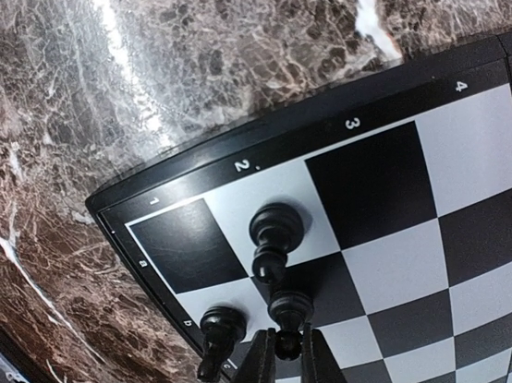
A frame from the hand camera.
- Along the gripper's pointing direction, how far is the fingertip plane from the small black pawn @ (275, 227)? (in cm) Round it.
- around 1 centimeter
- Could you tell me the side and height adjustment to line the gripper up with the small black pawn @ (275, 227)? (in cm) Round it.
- 0 centimeters left; 4 centimeters up
